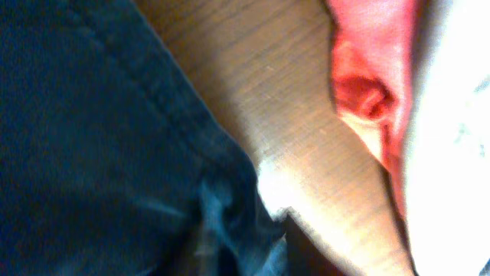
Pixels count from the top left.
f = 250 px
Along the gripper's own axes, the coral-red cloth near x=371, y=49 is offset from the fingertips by 4 cm right, 6 cm up and 1 cm forward.
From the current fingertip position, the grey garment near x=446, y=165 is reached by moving 9 cm right, 1 cm up and 2 cm forward.
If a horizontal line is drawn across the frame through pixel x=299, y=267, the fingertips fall above it.
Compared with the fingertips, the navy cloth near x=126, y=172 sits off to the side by 4 cm left.
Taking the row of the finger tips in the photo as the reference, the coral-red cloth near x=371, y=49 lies above it.
